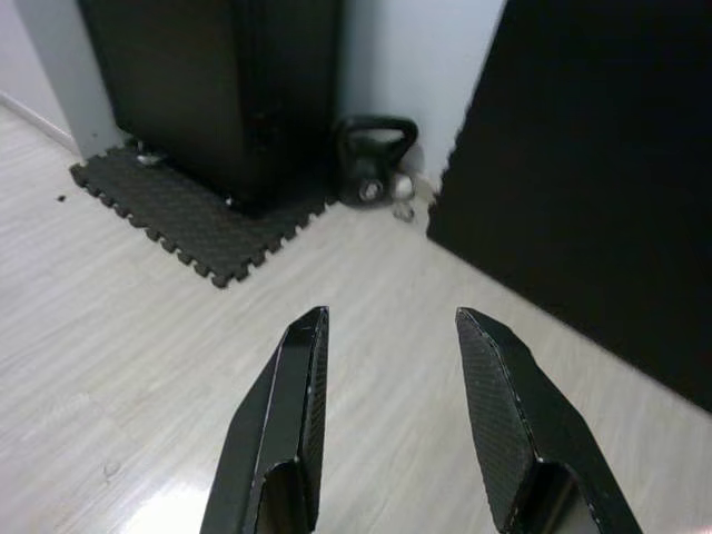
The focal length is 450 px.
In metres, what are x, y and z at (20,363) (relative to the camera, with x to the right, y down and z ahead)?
(-0.596, 0.180, 0.802)

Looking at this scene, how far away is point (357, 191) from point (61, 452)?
30.75 inches

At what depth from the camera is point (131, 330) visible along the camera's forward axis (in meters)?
0.87

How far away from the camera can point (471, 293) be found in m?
1.03

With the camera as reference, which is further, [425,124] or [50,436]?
[425,124]

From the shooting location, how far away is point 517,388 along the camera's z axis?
0.08m

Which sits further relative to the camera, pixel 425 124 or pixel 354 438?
pixel 425 124

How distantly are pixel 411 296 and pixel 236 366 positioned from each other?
1.300 ft

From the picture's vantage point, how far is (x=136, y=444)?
744 millimetres

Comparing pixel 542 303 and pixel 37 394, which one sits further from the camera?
pixel 542 303

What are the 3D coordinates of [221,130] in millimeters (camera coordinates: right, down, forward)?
(-268, -261, 899)

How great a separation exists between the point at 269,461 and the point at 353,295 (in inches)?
35.98

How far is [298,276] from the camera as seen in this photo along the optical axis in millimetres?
995

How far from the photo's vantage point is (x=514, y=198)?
85.8 cm

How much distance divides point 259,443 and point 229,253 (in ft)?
3.15

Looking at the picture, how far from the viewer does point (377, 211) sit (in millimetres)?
1160

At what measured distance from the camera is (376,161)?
1079mm

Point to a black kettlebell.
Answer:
[377, 155]
